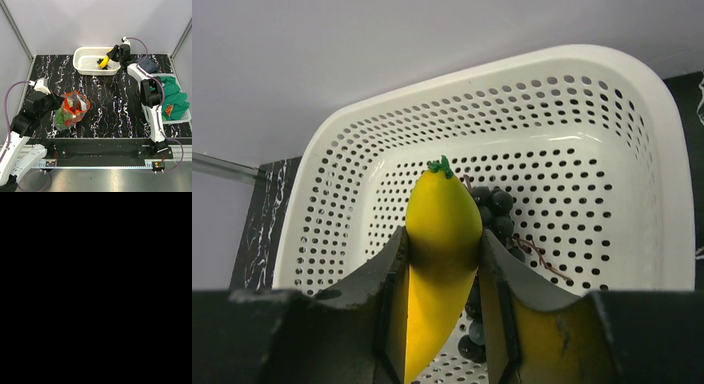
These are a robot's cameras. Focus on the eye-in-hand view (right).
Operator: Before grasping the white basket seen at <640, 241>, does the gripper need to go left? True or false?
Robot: false
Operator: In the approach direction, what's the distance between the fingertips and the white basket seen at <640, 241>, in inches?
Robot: 1.2 in
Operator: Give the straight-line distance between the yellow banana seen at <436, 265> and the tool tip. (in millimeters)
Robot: 23 mm
